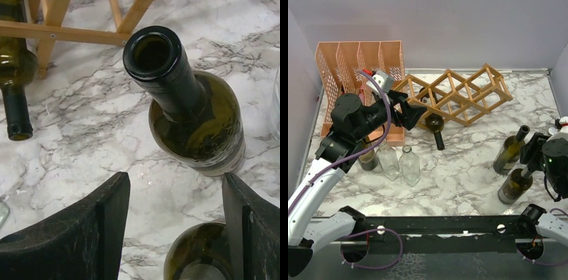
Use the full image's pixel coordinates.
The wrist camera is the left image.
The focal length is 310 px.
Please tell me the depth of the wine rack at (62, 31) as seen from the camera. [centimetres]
about 44.1 centimetres
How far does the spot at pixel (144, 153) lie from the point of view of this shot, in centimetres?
about 45.2 centimetres
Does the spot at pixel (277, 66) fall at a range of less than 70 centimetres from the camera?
yes
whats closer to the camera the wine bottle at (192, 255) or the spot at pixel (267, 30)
the wine bottle at (192, 255)
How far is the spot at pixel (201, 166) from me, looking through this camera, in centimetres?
about 26.9 centimetres
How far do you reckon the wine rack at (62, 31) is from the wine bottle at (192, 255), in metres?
about 0.355 metres
